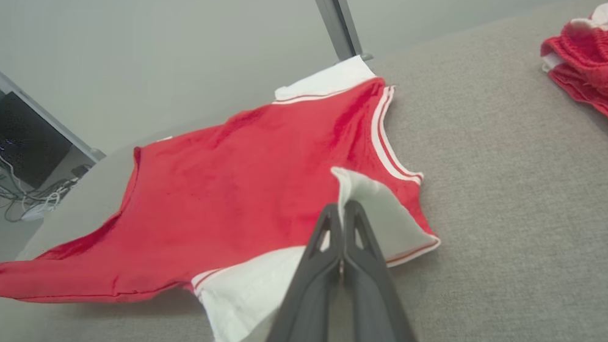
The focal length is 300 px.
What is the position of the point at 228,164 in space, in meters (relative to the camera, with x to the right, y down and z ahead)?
(-0.093, -0.008, 0.378)

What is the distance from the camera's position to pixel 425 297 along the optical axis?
0.193 metres

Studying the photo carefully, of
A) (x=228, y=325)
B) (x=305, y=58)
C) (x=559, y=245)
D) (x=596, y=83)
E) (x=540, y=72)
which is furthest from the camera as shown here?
(x=305, y=58)

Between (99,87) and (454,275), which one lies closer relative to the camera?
(454,275)

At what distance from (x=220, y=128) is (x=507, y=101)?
0.361m

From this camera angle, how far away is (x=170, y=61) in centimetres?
89.5

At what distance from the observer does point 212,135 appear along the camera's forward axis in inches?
17.89

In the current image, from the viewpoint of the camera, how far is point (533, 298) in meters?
0.164

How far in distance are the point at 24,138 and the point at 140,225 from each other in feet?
6.995

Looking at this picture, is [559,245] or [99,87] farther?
[99,87]

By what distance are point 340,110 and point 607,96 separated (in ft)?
0.786

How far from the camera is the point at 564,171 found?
0.201 meters

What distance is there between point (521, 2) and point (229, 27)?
2.284 feet

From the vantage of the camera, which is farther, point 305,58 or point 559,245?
point 305,58

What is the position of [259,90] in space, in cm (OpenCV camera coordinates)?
(-13.3, -23.9, 91.3)

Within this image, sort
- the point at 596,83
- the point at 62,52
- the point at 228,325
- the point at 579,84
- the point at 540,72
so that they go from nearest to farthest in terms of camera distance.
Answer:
the point at 228,325 → the point at 596,83 → the point at 579,84 → the point at 540,72 → the point at 62,52

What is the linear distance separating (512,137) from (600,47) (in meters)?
0.101

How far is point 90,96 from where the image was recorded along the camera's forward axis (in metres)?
1.028

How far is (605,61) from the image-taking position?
21.7 centimetres

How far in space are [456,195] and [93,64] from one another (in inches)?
42.53

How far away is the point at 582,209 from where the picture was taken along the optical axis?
0.181 m

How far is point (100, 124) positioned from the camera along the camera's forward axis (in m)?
1.111

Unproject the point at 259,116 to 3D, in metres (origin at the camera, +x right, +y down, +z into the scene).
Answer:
(-0.063, -0.076, 0.427)
